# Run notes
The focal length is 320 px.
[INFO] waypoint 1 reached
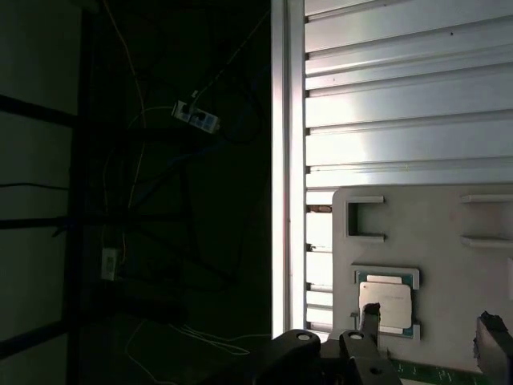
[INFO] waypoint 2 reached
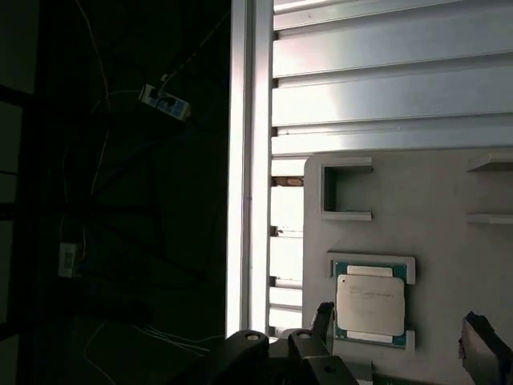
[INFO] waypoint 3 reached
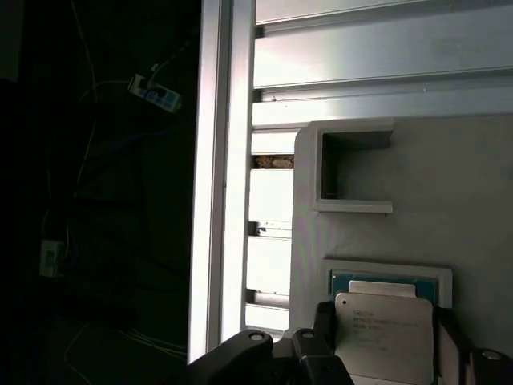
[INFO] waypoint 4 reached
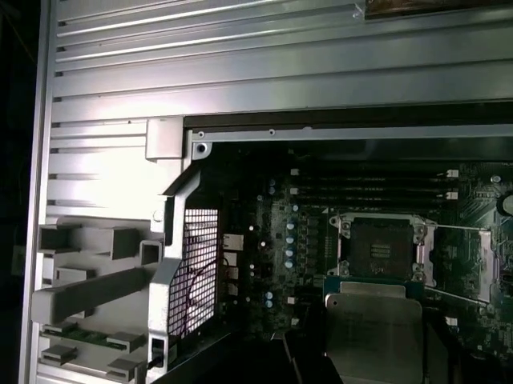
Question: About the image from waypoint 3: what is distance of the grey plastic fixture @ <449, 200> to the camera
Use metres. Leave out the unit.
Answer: 0.13

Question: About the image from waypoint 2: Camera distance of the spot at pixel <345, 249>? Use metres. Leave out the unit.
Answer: 0.21

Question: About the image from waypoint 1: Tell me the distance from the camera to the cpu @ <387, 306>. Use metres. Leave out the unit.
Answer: 0.26

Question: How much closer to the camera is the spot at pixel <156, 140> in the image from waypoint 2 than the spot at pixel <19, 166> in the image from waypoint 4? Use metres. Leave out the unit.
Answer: 0.28

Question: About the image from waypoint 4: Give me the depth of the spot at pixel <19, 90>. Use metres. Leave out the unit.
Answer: 1.50

